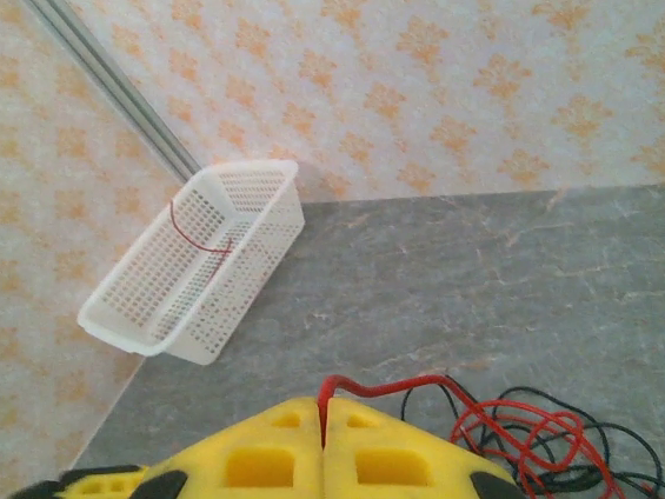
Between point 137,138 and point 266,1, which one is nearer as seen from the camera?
point 266,1

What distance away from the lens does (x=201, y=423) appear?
57.4cm

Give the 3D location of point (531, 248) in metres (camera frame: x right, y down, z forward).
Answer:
(0.226, -0.001, 0.523)

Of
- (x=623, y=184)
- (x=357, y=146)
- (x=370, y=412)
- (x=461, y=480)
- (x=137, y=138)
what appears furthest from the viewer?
(x=137, y=138)

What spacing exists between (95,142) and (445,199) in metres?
0.552

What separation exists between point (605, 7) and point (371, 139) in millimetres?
302

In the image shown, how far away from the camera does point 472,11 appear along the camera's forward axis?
45.0 centimetres

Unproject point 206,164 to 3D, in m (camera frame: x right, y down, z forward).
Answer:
(-0.230, -0.156, 0.838)

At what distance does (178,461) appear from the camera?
6.7 centimetres

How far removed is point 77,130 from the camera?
704 mm

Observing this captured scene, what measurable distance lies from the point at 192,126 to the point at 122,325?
34.5cm

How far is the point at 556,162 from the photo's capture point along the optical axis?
1.771 ft

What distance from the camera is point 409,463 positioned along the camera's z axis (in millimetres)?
72

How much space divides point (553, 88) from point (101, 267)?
0.688m

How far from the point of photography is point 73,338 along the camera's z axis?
704 mm

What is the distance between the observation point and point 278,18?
1.781ft

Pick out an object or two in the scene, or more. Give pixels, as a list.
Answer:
- red cable [387,385]

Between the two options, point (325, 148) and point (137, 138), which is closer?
point (325, 148)
